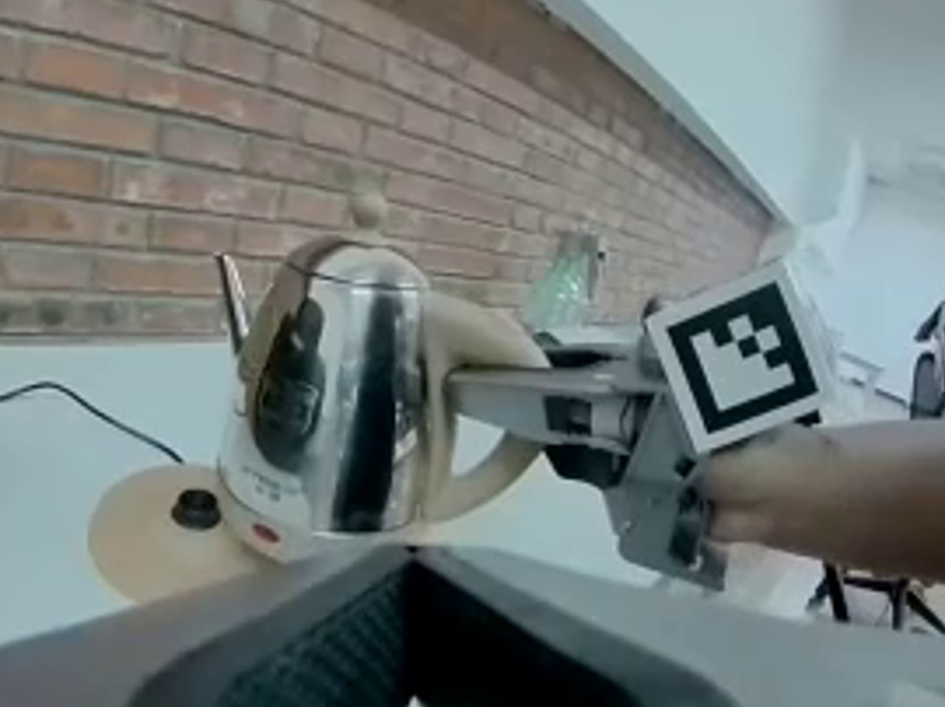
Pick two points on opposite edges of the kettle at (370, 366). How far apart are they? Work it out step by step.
Physical size ≈ 17.1 cm
Opposite edges: (237, 400), (522, 329)
Apparent size = √((522 − 237)² + (400 − 329)²) = 294 px
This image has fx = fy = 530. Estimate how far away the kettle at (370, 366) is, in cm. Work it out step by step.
Depth = focal length × physical size ÷ apparent size = 530 × 17.1 ÷ 294 = 30.8 cm
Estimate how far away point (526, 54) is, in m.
1.008
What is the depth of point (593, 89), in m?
1.199
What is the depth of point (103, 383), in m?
0.552
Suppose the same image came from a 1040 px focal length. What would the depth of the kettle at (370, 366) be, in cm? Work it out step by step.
Depth = focal length × physical size ÷ apparent size = 1040 × 17.1 ÷ 294 = 60.5 cm
